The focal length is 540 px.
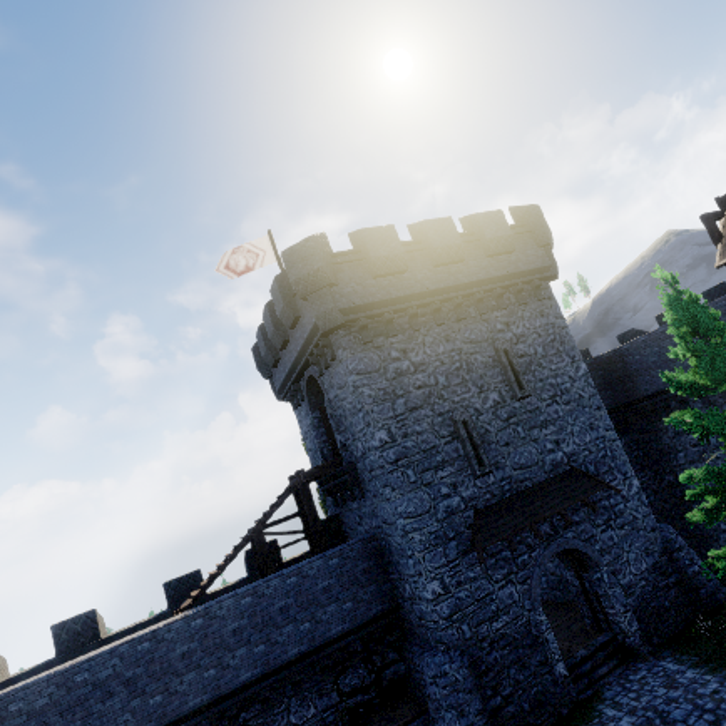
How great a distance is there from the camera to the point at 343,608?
62.4ft

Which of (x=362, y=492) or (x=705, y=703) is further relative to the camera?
(x=362, y=492)

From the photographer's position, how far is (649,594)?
1881 centimetres

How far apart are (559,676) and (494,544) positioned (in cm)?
438

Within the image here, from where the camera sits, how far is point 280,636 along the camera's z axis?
1827 centimetres

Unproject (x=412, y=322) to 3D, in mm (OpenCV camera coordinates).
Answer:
(1899, -1528, 19482)

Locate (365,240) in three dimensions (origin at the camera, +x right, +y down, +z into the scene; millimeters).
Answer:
(179, -4404, 18957)

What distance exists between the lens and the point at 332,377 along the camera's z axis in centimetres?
2037

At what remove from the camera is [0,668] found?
20324mm

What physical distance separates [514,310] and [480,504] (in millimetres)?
7836

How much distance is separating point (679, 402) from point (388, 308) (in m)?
13.8

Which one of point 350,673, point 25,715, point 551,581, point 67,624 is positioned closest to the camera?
point 25,715

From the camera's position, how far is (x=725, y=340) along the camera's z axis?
11.7 meters

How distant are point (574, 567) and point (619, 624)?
2.28 m

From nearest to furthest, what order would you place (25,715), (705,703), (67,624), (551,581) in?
(705,703), (25,715), (67,624), (551,581)

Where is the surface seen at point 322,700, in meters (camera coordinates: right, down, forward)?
(-1.20, 11.00, 18.49)

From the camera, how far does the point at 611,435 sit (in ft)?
67.4

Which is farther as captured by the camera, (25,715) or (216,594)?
(216,594)

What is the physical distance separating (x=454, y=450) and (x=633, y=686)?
888 centimetres

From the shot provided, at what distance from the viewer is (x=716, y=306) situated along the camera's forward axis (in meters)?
19.2

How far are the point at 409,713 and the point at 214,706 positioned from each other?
5896mm

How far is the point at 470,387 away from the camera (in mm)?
19470
